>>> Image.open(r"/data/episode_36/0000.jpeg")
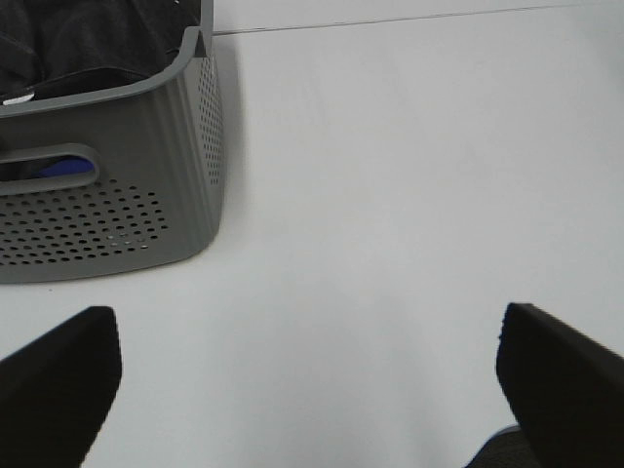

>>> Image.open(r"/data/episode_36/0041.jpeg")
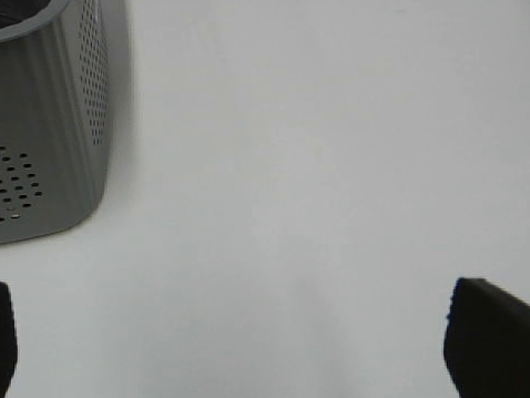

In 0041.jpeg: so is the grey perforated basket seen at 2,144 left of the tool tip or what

Yes.

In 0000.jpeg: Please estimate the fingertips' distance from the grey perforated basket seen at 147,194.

26.5 centimetres in a straight line.

